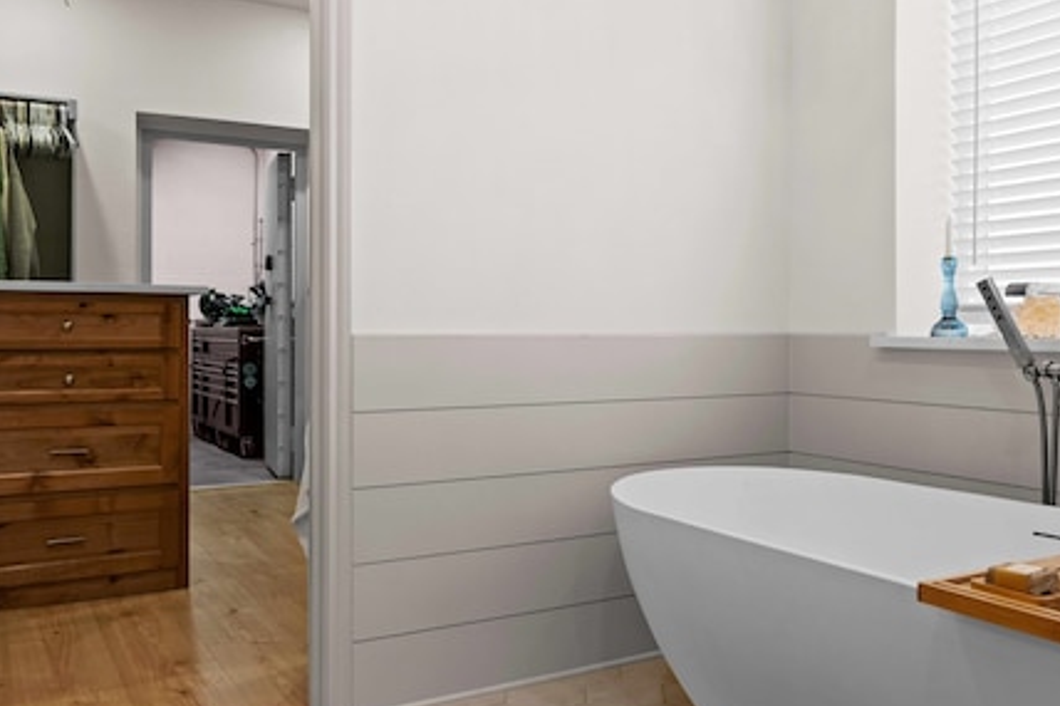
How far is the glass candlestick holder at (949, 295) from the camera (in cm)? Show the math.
Opposite edges: (949, 253), (949, 337)
Real size ≈ 21.4 cm
Size in pixels = 337 - 253 = 84 px
Focal length ≈ 990 px
Distance = focal length * real size / size in pixels = 990 * 21.4 / 84 = 252.2 cm
